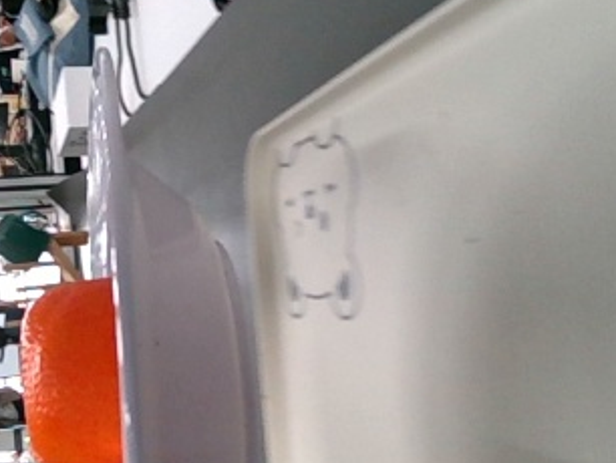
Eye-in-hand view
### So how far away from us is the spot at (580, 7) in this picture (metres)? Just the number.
0.234

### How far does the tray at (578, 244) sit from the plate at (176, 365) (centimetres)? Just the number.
13.0

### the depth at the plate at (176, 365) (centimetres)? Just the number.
16.5

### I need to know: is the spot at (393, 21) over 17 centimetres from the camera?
yes

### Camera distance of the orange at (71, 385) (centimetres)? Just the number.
20.2

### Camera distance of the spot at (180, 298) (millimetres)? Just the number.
174

